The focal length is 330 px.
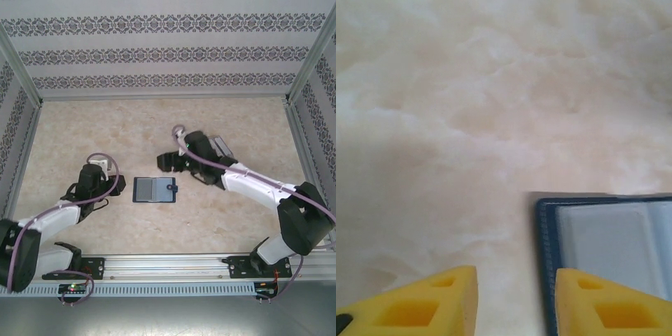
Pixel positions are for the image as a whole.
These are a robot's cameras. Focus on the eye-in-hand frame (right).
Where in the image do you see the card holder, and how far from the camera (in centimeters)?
[644, 262], 18.4 centimeters

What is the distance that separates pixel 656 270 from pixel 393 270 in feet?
0.471

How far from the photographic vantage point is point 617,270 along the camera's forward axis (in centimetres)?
17.4

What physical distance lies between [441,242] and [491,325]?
44 mm

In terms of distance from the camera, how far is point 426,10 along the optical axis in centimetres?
18.4

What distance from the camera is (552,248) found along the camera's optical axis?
0.163m

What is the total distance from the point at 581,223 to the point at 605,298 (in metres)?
0.105

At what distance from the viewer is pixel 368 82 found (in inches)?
6.21

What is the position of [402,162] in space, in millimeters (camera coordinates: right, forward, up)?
(-47, 153, 3)

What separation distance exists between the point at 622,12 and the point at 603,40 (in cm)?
4.6

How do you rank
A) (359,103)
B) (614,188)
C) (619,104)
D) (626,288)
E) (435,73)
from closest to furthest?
1. (626,288)
2. (359,103)
3. (435,73)
4. (614,188)
5. (619,104)

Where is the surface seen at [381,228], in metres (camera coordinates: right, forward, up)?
(-0.052, 0.140, -0.026)

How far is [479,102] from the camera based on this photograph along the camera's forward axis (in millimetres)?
180

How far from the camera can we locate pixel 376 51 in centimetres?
16.4

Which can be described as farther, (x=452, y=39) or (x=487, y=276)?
(x=452, y=39)

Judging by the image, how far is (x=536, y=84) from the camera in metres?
0.202

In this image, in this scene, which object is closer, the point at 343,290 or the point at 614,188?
the point at 343,290

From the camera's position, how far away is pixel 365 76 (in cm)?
15.8
